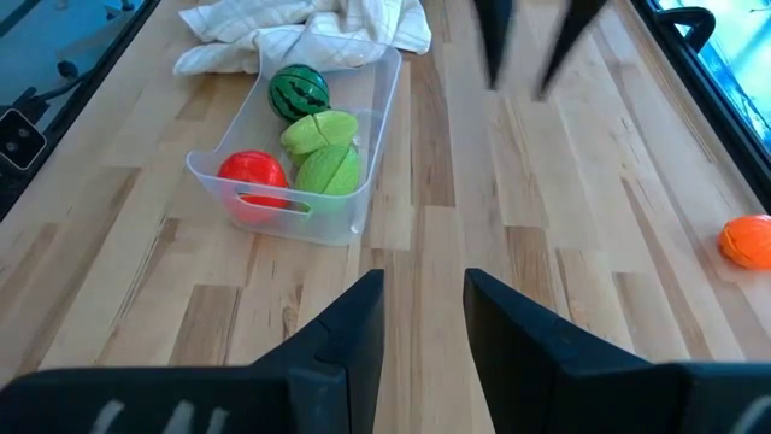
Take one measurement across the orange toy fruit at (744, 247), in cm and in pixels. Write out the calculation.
True size ≈ 4.7 cm
Opposite edges: (744, 216), (744, 267)
Apparent size = 267 − 216 = 51 px
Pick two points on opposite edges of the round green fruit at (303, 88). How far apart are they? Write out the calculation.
True size ≈ 5.9 cm
Opposite edges: (269, 101), (325, 81)
Apparent size = √((325 − 269)² + (101 − 81)²) = 59 px
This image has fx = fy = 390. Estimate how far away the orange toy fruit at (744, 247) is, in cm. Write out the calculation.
Depth = focal length × true size / apparent size = 390 × 4.7 / 51 = 35.9 cm
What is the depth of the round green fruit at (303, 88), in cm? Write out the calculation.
Depth = focal length × true size / apparent size = 390 × 5.9 / 59 = 39.0 cm
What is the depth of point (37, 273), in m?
0.312
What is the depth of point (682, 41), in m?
0.544
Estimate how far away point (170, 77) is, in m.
0.457
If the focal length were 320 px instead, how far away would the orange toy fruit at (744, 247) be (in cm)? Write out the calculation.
Depth = focal length × true size / apparent size = 320 × 4.7 / 51 = 29.5 cm
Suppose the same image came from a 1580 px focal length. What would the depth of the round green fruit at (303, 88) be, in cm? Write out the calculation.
Depth = focal length × true size / apparent size = 1580 × 5.9 / 59 = 158.0 cm
